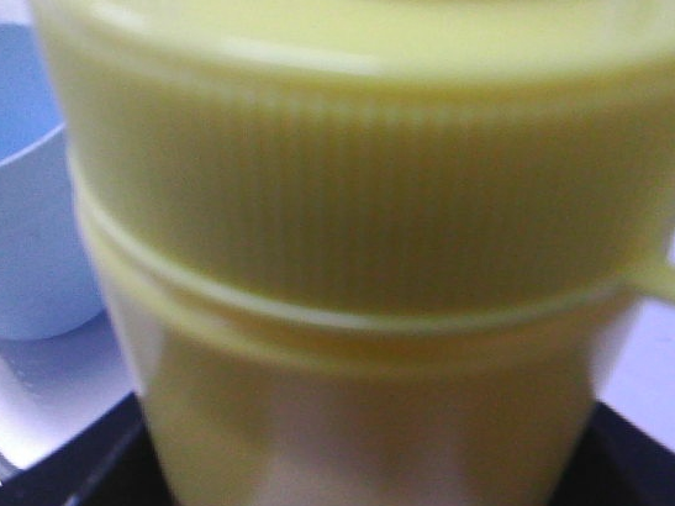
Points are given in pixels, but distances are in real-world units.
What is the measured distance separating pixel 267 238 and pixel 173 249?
15 millimetres

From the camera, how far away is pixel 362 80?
6.4cm

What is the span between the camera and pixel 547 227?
0.086m

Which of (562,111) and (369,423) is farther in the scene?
(562,111)

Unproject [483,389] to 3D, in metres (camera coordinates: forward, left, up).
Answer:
(0.067, -0.016, -0.015)

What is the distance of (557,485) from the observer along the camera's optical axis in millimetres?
72

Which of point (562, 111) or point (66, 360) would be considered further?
point (66, 360)

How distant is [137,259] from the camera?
0.082 metres

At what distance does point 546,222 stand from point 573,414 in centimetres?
3.1

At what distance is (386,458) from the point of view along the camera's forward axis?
0.063 metres

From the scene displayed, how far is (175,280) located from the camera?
6.8cm

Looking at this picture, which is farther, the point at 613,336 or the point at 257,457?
the point at 613,336

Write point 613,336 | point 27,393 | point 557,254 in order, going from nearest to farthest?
point 557,254 < point 613,336 < point 27,393

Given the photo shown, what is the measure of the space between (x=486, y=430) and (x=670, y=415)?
0.669 feet

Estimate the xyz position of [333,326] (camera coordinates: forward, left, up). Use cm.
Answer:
(5.7, 0.0, -0.7)

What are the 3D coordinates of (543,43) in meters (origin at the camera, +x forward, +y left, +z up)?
(0.111, -0.038, 0.039)

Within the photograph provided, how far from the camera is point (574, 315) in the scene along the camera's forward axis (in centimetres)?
10.2

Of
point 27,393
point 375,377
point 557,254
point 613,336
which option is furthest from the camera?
point 27,393

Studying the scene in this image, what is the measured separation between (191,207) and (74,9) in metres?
0.067

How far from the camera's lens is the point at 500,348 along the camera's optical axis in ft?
0.213

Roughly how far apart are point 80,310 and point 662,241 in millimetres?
192

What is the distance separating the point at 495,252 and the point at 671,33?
150 millimetres

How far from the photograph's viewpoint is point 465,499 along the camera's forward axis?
0.069 metres
